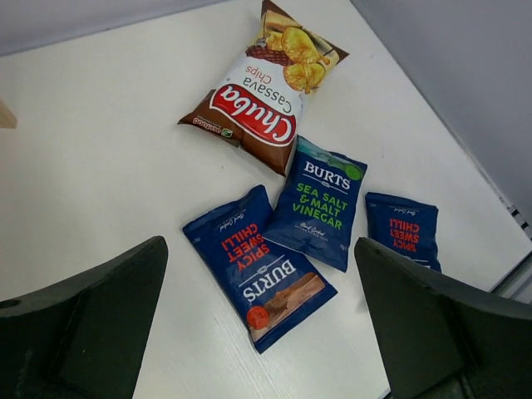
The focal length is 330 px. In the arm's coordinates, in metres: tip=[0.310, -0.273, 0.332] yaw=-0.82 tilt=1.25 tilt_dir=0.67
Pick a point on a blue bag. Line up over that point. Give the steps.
Blue bag: at (270, 283)
Going straight down, the gripper lands at: (204, 299)
Offset right in the image ~ 0.085 m
Offset up in the image ~ 0.024 m
Image right, in the arm's axes = (cos(yaw), sin(yaw)) = (cos(-0.82), sin(-0.82)) = (0.682, -0.731)
Image up, in the arm's axes = (-sin(yaw), cos(yaw)) = (0.731, 0.682)
Move = offset right * image right + offset up * image up = 0.085 * (0.682, -0.731) + 0.024 * (0.731, 0.682) = (0.076, -0.046) m
Target = tip + move = (0.310, -0.273) + (0.076, -0.046) = (0.386, -0.319) m
Length of the move = sqrt(0.076**2 + (-0.046)**2) = 0.089 m
Already lined up (within 0.02 m)? 0.089 >= 0.02, so no
